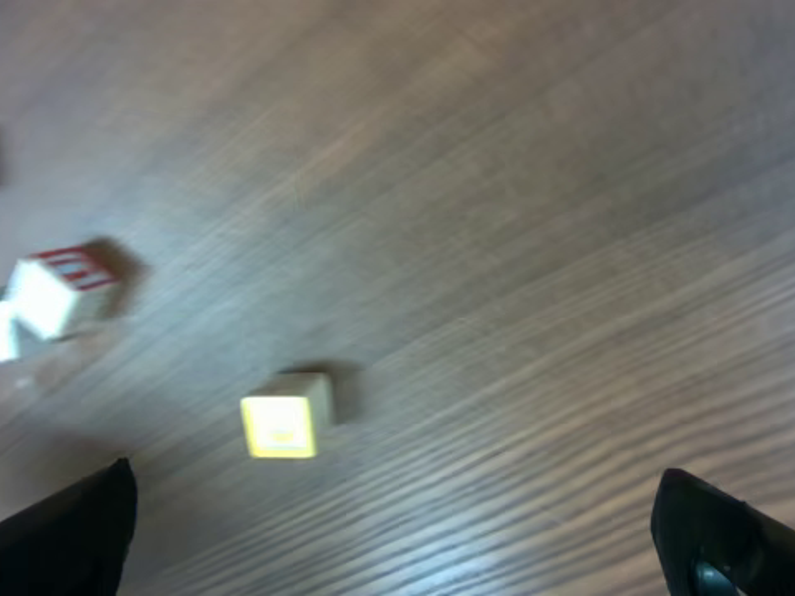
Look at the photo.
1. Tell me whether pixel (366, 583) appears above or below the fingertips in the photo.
In the photo, pixel (366, 583) is below the fingertips.
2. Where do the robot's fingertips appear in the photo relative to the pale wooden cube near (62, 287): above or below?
In the photo, the robot's fingertips are below the pale wooden cube near (62, 287).
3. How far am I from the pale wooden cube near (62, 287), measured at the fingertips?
About 22.0 cm straight-line.
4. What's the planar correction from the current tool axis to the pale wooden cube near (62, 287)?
Move 15.5 cm to the left and 2.7 cm down.
